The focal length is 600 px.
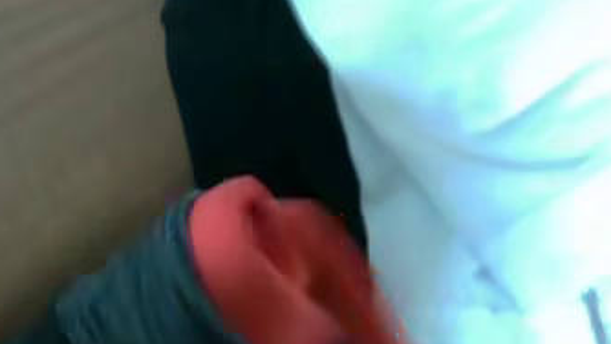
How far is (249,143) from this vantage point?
0.198m

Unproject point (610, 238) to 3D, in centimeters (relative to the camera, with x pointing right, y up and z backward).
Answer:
(7.0, -1.6, -15.0)

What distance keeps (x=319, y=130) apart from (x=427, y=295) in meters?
0.060

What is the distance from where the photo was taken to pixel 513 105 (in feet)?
0.540

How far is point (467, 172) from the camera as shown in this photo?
164 millimetres

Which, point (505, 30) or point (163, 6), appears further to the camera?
point (163, 6)

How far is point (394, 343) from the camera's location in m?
0.162

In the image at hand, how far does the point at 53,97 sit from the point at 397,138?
0.138 meters

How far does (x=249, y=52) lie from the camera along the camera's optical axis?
0.677 feet

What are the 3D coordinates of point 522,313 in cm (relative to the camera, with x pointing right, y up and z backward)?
(5.4, -3.6, -15.7)

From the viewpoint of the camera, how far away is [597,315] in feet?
0.496

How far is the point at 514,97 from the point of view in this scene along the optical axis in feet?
0.542

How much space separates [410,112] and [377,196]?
26 mm

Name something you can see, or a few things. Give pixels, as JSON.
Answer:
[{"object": "bunched red-and-grey waistband", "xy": [267, 268]}]

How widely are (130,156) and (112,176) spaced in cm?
1.0

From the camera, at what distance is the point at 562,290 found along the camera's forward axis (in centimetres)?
15.2

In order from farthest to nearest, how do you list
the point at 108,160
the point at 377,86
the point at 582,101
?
the point at 108,160 > the point at 377,86 > the point at 582,101

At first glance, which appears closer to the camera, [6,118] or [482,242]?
[482,242]
